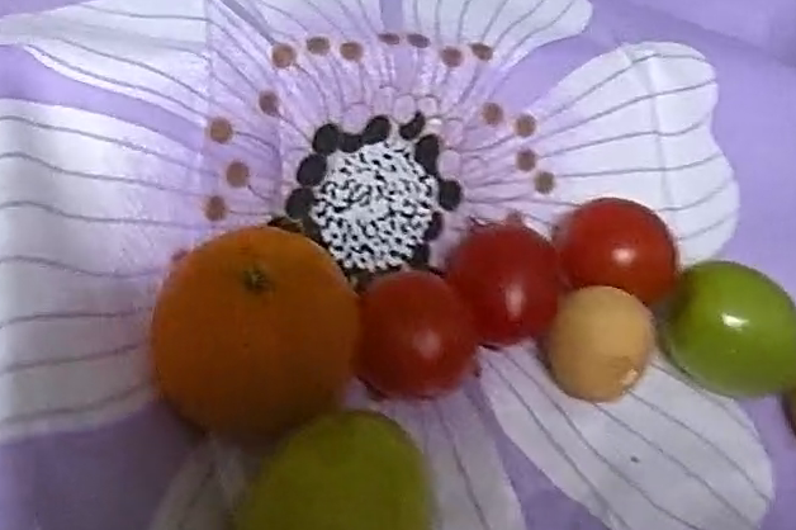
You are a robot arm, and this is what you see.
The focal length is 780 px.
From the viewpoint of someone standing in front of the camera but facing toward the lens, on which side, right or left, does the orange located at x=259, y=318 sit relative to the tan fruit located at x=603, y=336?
right
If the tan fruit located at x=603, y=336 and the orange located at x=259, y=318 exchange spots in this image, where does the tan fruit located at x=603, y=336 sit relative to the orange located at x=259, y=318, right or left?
left
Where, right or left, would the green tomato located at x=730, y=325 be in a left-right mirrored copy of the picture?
left
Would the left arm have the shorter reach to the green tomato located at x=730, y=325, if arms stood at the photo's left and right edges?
no
